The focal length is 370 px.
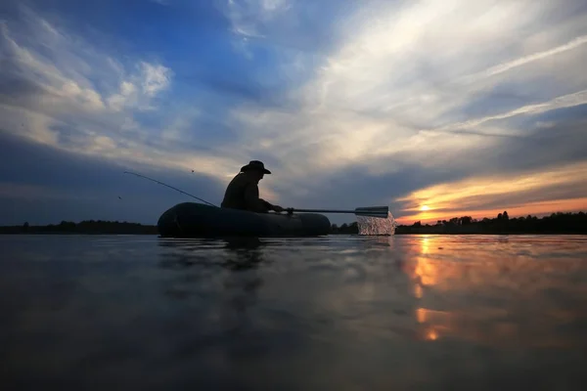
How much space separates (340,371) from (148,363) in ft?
1.52

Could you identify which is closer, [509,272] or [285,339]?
[285,339]

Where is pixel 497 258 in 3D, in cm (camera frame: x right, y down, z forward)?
(223, 69, 404)

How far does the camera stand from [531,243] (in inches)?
315

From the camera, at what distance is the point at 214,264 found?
3090 mm

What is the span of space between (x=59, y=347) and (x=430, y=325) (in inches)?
45.5

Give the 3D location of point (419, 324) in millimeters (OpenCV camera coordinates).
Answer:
(441, 451, 1294)

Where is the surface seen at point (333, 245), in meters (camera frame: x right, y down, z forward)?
(0.70, 0.89, 6.54)

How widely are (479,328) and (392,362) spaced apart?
493 millimetres

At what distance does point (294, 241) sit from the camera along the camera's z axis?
325 inches

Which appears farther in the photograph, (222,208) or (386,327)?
(222,208)

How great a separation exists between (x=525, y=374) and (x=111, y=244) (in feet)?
25.4

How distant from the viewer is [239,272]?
2607 millimetres

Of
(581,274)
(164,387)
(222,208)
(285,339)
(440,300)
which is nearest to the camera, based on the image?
(164,387)

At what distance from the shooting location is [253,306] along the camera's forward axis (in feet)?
5.05

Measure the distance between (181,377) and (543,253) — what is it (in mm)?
5446

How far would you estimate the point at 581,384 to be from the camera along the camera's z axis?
0.80m

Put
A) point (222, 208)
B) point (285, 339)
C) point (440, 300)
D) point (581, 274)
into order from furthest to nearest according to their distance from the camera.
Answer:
point (222, 208) > point (581, 274) > point (440, 300) > point (285, 339)

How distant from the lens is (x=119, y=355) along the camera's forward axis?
944mm

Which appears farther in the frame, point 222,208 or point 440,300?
point 222,208

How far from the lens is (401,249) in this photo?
19.2 feet

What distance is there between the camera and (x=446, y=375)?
33.2 inches

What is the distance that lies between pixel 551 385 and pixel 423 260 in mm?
3134
